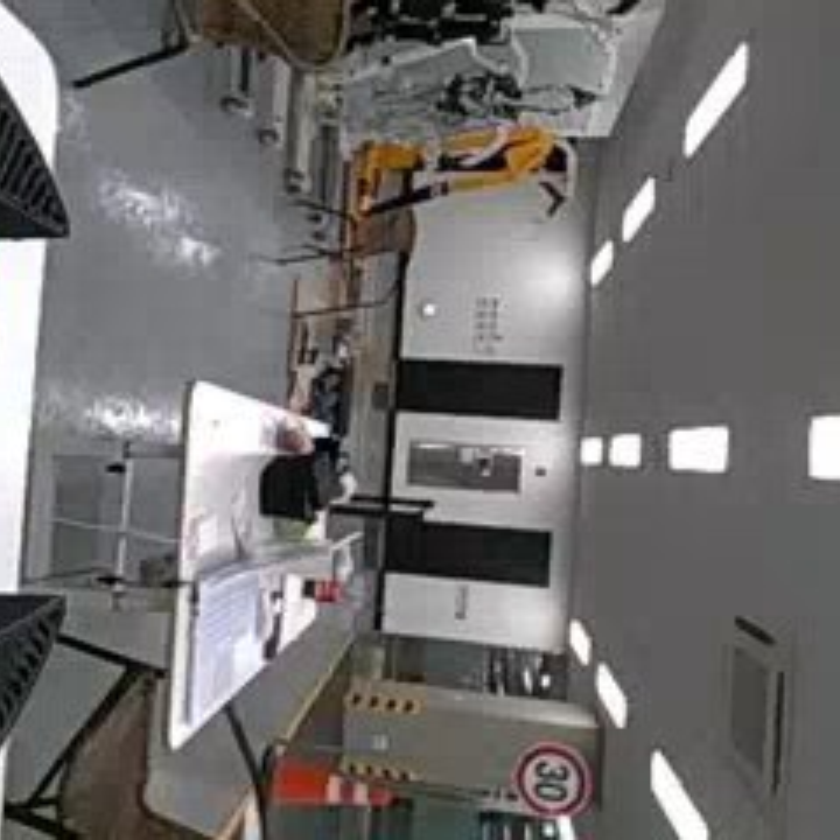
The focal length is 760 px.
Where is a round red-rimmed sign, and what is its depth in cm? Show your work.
Position in the image: (554, 775)
Edge pixels: (516, 780), (589, 780)
Span in pixels = 589 - 516 = 73 px
Real span ≈ 45.8 cm
Distance = focal length * real span / span in pixels = 760 * 45.8 / 73 = 476.8 cm
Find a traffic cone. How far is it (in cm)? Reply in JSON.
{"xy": [306, 785], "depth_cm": 468.4}
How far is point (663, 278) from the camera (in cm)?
615.8
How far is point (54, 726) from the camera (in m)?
2.230
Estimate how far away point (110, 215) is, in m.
2.530
